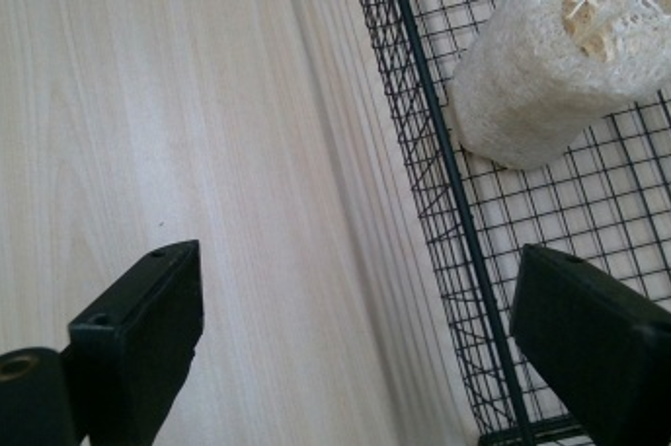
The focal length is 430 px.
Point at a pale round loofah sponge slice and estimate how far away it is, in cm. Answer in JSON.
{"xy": [566, 57], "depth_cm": 13.4}
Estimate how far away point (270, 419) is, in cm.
20.1
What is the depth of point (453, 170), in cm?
13.1
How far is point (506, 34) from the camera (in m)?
0.148
